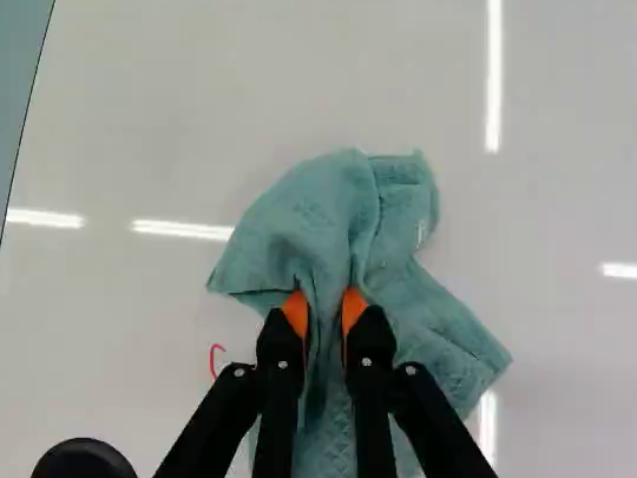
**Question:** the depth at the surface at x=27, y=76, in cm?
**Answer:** Somewhere near 26.9cm.

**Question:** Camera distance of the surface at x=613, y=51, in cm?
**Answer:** That's 23.9cm.

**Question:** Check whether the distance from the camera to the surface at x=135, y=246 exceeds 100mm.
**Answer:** yes

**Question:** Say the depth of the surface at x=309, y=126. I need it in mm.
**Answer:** I'd say 235mm.

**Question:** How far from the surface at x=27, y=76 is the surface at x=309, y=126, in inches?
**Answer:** It comes to 11.1in.

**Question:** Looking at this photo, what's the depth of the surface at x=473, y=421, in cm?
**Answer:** 19.5cm.

